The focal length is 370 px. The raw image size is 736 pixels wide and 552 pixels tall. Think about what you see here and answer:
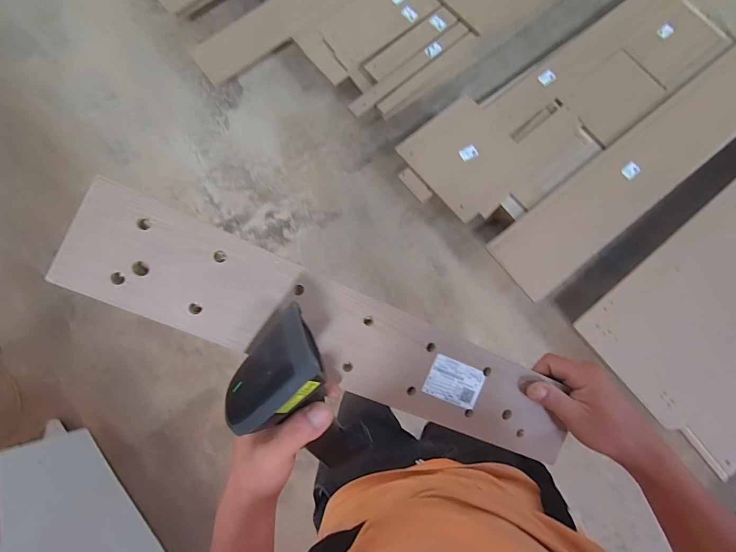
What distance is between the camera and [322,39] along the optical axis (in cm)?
142.7

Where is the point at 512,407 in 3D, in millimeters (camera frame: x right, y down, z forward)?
(150, 136, 385)

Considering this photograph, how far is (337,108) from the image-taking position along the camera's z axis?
5.007ft

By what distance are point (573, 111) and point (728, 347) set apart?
969mm

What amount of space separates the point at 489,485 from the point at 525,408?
147mm

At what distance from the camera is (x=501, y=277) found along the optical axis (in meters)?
1.40

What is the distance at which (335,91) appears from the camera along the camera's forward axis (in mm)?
1523

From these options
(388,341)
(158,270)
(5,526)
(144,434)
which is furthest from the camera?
(144,434)

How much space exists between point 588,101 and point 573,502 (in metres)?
1.50

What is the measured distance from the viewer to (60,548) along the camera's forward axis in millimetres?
905

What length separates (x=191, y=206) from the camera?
4.758 ft

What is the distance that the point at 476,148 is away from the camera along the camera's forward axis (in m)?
1.35

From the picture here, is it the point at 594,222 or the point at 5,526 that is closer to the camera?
the point at 5,526

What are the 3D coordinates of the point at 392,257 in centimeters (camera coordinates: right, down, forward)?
(9.5, -7.1, 145.6)

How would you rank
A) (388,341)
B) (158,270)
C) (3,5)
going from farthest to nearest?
(3,5) > (388,341) > (158,270)

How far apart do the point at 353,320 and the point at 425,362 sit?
8.3 centimetres

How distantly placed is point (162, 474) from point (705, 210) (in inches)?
89.42

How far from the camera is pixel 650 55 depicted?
154.1 centimetres

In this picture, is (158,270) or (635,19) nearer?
(158,270)

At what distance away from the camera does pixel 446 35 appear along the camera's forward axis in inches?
57.52

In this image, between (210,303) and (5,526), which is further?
(5,526)

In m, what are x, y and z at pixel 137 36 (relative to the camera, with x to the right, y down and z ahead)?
(-0.926, -0.963, 1.498)

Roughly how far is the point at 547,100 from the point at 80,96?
1.84 m
